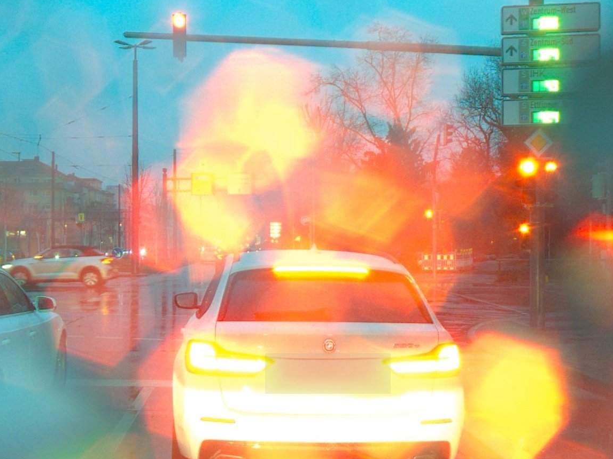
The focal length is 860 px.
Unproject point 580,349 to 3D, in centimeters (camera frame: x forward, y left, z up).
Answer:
(1317, -410, -173)

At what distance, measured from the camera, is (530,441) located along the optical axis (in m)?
4.77

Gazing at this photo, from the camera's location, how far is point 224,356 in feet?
16.1

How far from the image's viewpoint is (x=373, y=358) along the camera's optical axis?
4.89 meters

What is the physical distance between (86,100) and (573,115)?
118 feet

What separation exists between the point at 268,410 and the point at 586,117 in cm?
1320

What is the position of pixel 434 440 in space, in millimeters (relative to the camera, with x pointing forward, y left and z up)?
(4888, -719, -1131)

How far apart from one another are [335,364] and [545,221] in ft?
248

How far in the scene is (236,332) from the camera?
4865 mm

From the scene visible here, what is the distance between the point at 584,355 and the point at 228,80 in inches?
2310

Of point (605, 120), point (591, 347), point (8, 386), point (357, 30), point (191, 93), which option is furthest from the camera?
point (191, 93)

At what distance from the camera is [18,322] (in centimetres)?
668

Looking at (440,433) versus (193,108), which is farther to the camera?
(193,108)

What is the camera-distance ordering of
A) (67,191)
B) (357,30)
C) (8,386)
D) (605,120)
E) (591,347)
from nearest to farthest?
(357,30) < (8,386) < (591,347) < (605,120) < (67,191)

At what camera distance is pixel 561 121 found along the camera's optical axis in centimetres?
1654

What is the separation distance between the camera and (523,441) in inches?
188

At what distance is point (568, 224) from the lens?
3135 inches

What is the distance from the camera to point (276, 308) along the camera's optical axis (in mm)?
4877

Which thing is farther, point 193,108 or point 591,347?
point 193,108

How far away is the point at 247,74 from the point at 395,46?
172ft

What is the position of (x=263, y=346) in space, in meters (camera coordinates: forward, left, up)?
(4.84, 0.24, -0.63)

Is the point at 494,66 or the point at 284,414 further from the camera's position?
the point at 494,66

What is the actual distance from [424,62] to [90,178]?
3444cm
